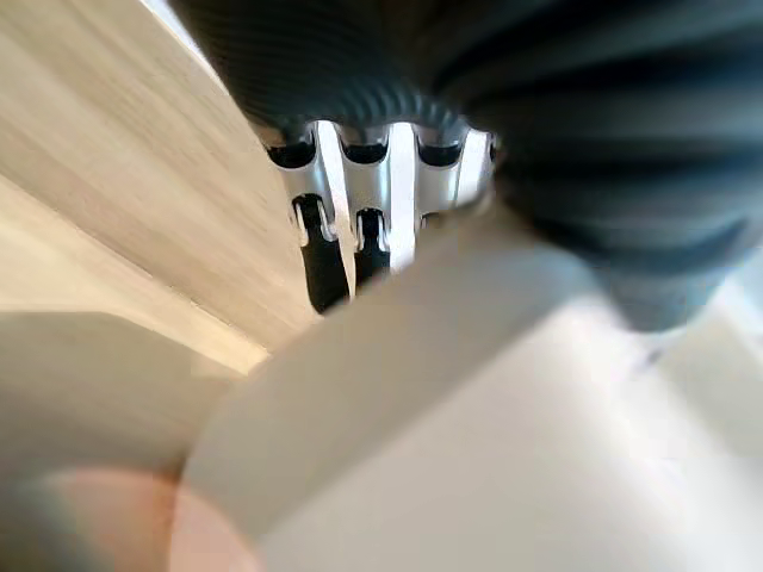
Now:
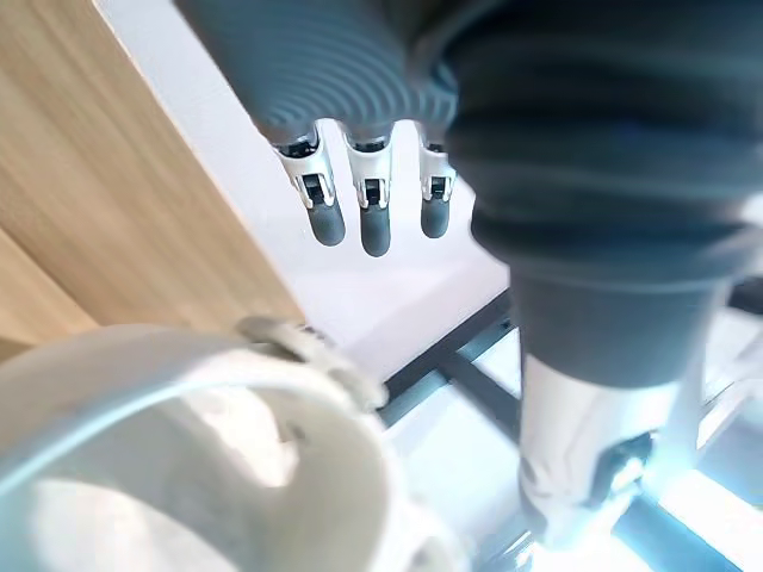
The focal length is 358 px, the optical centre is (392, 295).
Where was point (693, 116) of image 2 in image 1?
on the gripper
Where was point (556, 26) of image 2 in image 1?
on the gripper
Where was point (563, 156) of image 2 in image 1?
on the gripper
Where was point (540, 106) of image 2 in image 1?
on the gripper
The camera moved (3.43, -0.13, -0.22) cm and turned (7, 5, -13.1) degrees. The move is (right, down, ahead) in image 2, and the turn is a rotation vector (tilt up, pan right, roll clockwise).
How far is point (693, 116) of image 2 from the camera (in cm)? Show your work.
In image 1: it moves with the camera, so can't triangulate
Depth by eye ~ 3.7 cm
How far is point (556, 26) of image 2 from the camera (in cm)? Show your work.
In image 1: it moves with the camera, so can't triangulate
Depth by eye ~ 3.8 cm
